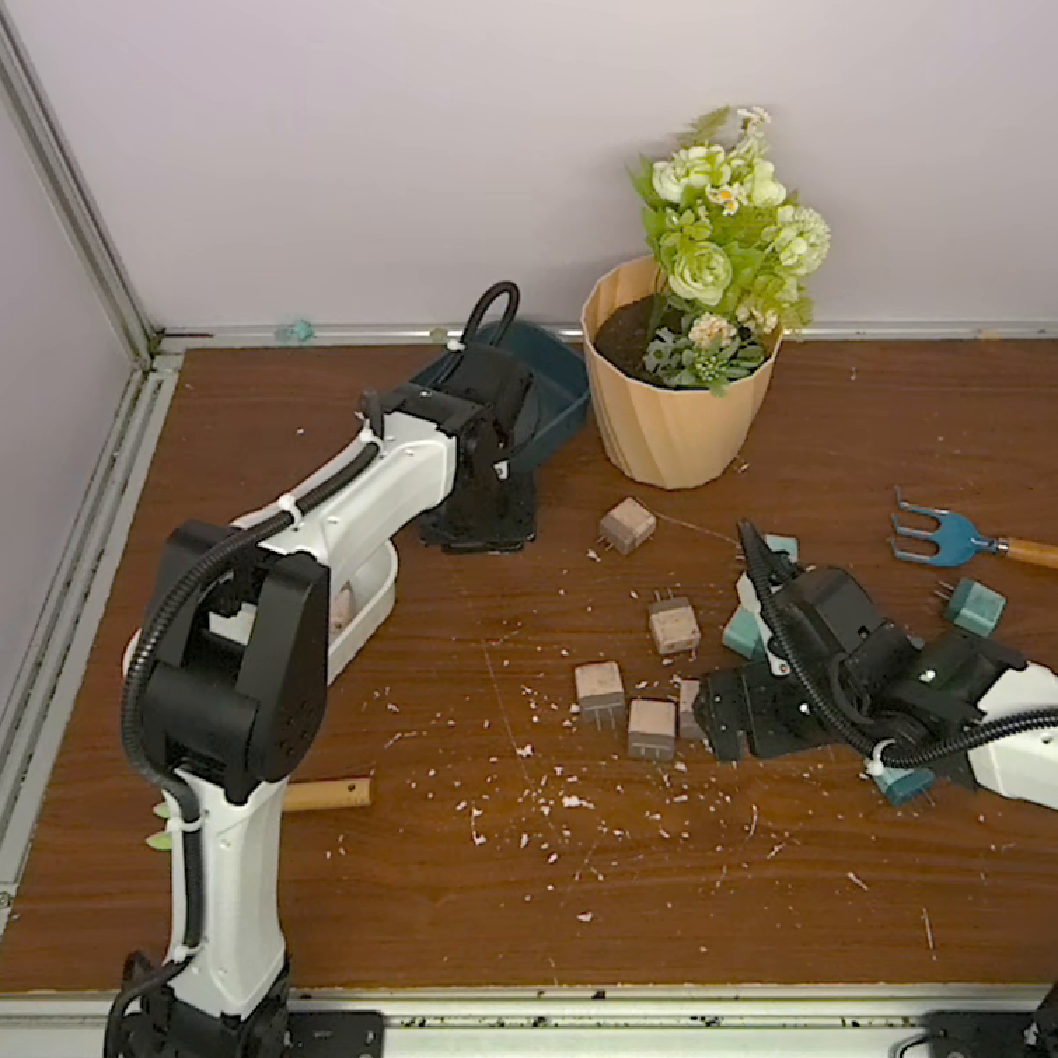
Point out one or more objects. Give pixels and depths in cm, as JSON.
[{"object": "peach ribbed flower pot", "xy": [666, 435], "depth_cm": 99.1}, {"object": "blue garden rake wooden handle", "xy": [959, 540], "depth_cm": 104.7}, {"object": "artificial green flower plant", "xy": [737, 252], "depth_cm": 91.9}]
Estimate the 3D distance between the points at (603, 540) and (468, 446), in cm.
33.8
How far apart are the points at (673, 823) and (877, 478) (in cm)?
43.9
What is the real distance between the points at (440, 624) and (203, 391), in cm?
43.3
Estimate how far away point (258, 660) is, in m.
0.533
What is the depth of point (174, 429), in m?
1.164
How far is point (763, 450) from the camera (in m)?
1.112
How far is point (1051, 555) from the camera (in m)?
1.012
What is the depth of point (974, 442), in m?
1.134
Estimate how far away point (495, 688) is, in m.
0.945
